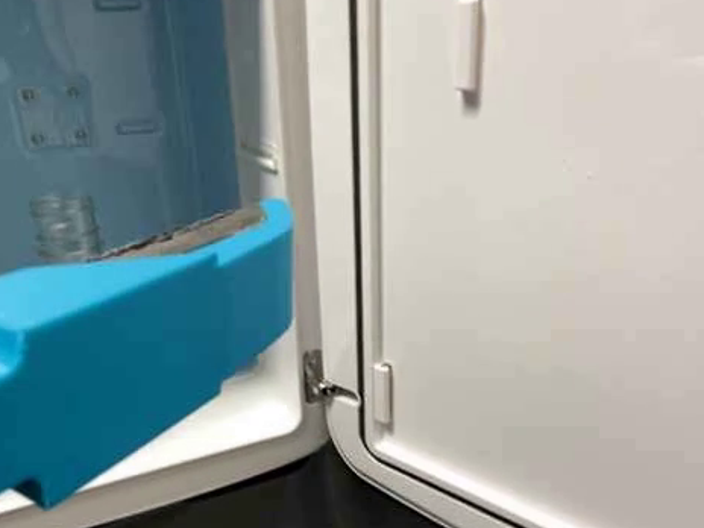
> Can you tell how much farther the camera is from the point at x=135, y=204 than from the point at x=88, y=507?
A. 12.6 inches
B. 26.6 inches
C. 5.9 inches
D. 56.1 inches
C
> distance camera the point at x=604, y=154
A. 20.2 inches
B. 41.7 inches
C. 9.8 inches
C
> Along the viewing direction, how far away is the point at x=513, y=413?
A. 12.0 inches
B. 7.7 inches
A
> Going by depth from the camera, is the point at x=685, y=299 the nearer one relative to the point at x=486, y=419?
A. Yes
B. No
A
